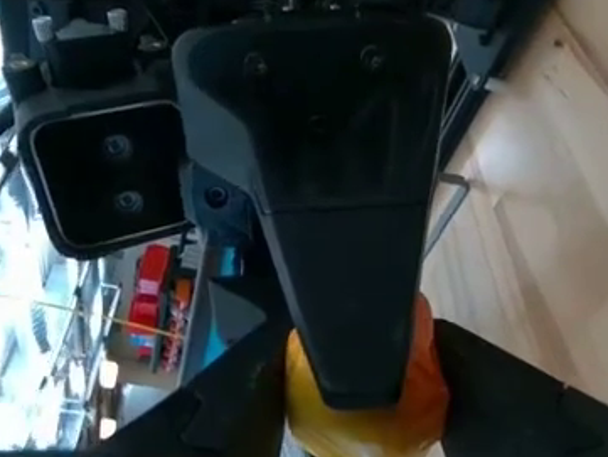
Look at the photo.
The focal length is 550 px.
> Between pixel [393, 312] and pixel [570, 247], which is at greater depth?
pixel [570, 247]
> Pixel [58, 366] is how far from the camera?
4559 millimeters
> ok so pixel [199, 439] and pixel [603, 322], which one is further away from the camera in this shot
pixel [603, 322]
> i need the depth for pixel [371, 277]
93 millimeters
